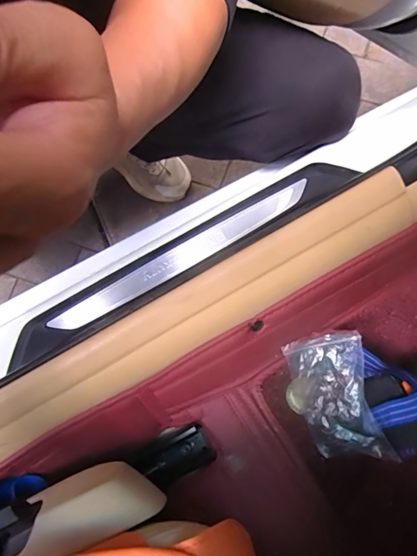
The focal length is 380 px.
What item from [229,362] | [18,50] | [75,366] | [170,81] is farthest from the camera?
[229,362]

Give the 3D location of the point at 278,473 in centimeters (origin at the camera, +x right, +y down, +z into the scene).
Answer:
(7.9, 21.9, 43.1)

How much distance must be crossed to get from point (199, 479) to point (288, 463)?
0.332 feet

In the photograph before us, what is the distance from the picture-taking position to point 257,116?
433 mm

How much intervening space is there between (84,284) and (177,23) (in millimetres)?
304

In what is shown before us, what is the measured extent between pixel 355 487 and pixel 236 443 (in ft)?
0.468

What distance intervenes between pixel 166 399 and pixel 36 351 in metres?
0.146

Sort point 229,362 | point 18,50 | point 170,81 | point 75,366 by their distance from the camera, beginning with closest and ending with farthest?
1. point 18,50
2. point 170,81
3. point 75,366
4. point 229,362

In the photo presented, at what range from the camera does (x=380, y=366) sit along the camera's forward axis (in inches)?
15.96

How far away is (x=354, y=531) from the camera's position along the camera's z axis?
1.387 ft

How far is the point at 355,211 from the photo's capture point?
1.335ft

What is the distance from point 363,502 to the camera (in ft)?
1.418

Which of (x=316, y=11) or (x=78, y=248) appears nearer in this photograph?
(x=316, y=11)

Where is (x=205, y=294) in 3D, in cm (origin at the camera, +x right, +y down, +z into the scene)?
(-0.3, 1.6, 38.5)

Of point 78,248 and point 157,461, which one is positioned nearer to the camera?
point 157,461

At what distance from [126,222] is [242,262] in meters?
0.490

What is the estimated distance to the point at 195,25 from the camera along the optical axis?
24.5cm

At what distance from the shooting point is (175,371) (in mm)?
399

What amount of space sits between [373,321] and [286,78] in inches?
11.65

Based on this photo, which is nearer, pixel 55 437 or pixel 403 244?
pixel 55 437

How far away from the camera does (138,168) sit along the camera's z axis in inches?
29.09

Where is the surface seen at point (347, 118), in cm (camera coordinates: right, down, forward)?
(15.2, -17.4, 41.8)

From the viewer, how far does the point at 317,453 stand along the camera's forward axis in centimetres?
43.0
